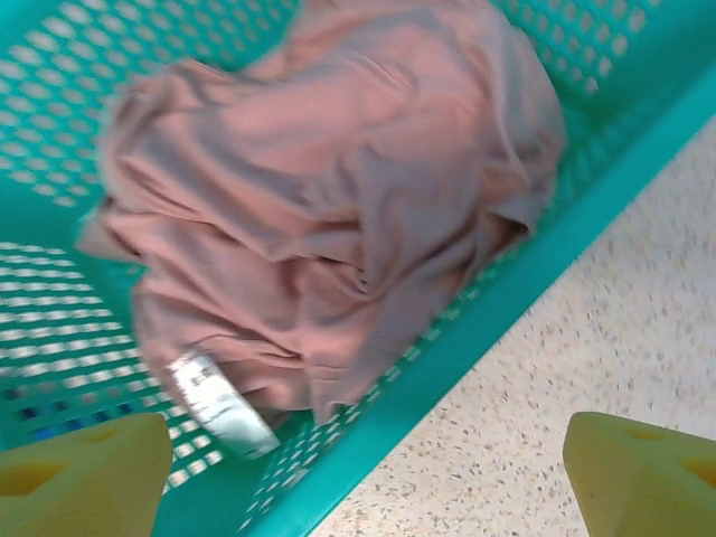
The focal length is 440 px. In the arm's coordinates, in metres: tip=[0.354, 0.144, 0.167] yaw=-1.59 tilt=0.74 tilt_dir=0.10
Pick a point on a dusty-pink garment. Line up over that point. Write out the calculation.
Dusty-pink garment: pixel (335, 225)
Going straight down, the gripper lands at: (381, 424)
Error right in the image ≈ -0.025 m
Error up in the image ≈ 0.088 m
Image right, in the arm's axes = (cos(yaw), sin(yaw)) = (cos(-1.59), sin(-1.59)) = (-0.019, -1.000)
Image up, in the arm's axes = (-sin(yaw), cos(yaw)) = (1.000, -0.019)
Move = error right * image right + error up * image up = -0.025 * (-0.019, -1.000) + 0.088 * (1.000, -0.019) = (0.088, 0.023) m
Target = tip + move = (0.354, 0.144) + (0.088, 0.023) = (0.442, 0.167) m
Distance to move = sqrt(0.088^2 + 0.023^2) = 0.091 m
Lined up to begin with (within 0.02 m)? 0.091 >= 0.02, so no
